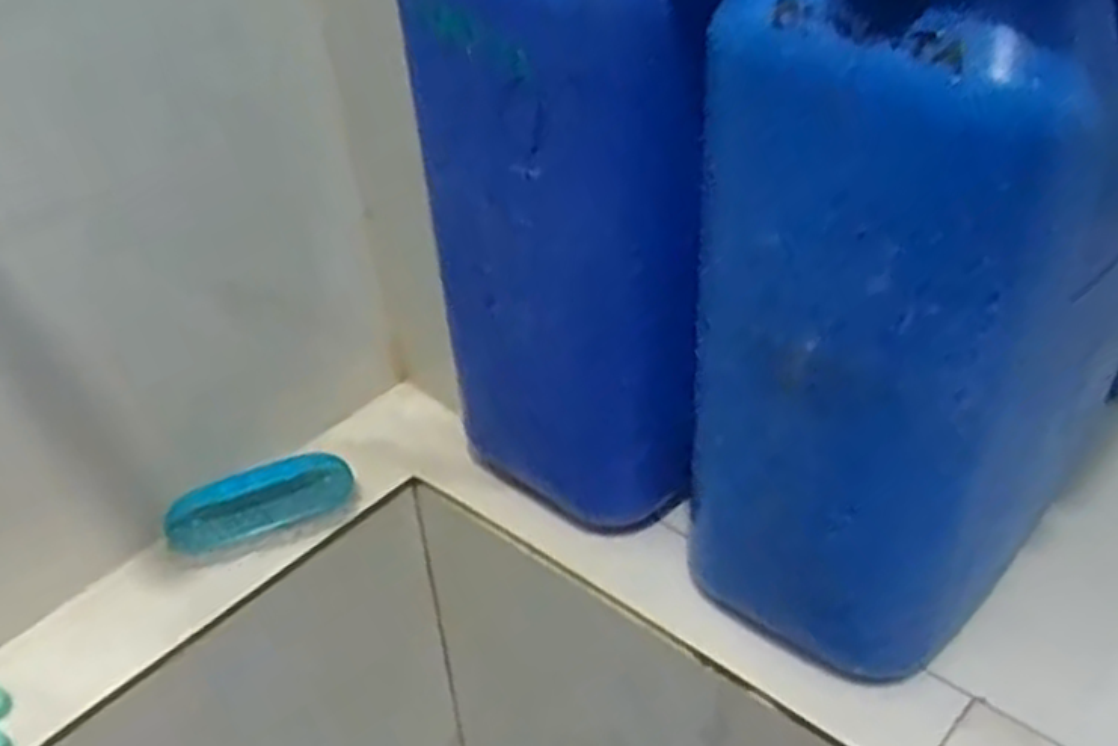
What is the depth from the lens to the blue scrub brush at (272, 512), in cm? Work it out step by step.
Edge pixels: (163, 536), (352, 470)
Real span across the line of sight ≈ 13.4 cm
Span in the image = √((352 − 163)² + (536 − 470)²) = 200 px
Focal length ≈ 1050 px
Depth = focal length × real span ÷ span in the image = 1050 × 13.4 ÷ 200 = 70.3 cm
